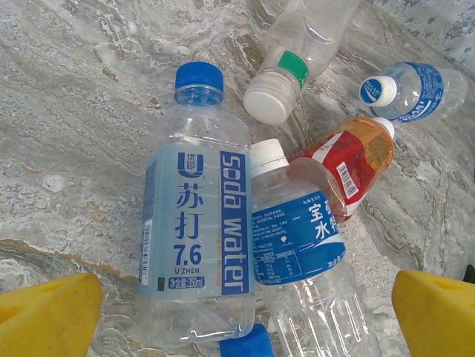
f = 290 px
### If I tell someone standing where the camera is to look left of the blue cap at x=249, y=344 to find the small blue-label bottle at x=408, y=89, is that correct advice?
No

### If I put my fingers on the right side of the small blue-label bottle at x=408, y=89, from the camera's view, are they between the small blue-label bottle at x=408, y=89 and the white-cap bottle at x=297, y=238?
No

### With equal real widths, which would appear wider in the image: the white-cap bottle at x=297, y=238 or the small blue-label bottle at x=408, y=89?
The white-cap bottle

